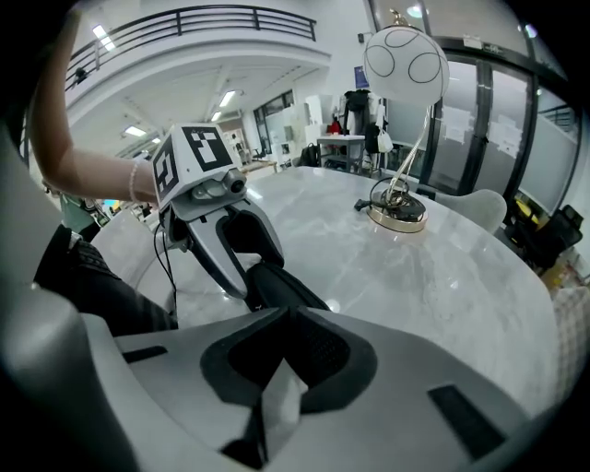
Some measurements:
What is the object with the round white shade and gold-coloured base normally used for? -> It is a lamp, normally used to give light.
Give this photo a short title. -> Grippers at a round marble table
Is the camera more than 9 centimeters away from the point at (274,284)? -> Yes
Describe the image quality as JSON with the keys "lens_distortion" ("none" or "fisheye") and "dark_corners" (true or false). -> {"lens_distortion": "fisheye", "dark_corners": true}
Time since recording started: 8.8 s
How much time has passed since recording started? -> 8.8 seconds have passed since recording started.
